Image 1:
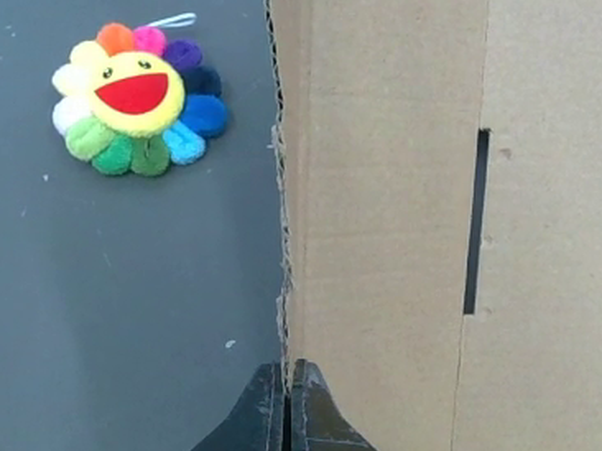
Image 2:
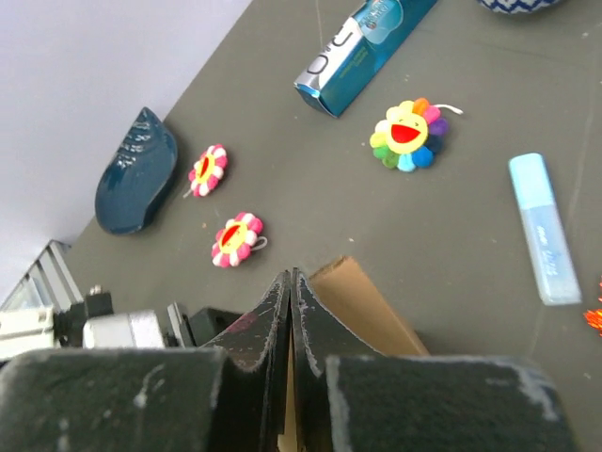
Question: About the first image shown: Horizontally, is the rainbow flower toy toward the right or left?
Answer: left

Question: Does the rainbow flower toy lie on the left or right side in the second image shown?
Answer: right

